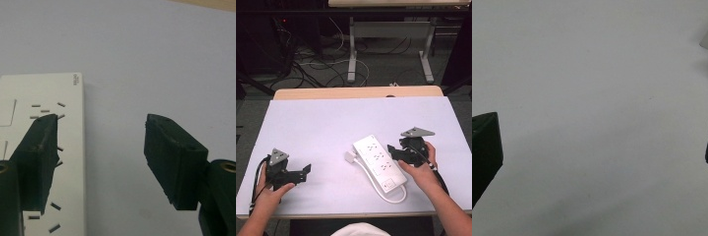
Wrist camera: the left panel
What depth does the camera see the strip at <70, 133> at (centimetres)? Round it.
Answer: 17
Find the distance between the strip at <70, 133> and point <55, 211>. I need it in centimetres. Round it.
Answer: 6
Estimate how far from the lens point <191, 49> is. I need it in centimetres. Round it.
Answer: 29
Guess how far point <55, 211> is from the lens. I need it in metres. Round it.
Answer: 0.14
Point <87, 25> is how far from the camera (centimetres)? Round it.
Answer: 30
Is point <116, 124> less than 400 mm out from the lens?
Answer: Yes.
